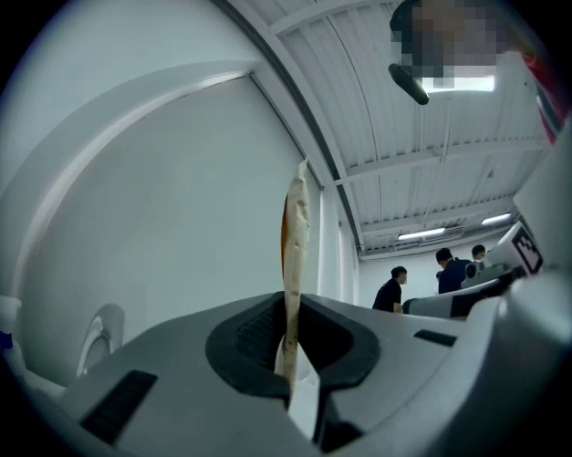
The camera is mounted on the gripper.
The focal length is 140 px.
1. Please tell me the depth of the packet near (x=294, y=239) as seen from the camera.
approx. 9.0 centimeters
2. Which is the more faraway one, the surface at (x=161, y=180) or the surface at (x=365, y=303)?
the surface at (x=365, y=303)
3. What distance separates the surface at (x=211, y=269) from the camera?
approx. 41.0 centimeters
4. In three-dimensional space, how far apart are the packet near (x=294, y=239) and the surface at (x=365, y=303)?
approx. 448.4 centimeters
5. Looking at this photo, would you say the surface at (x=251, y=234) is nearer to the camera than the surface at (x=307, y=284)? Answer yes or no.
yes
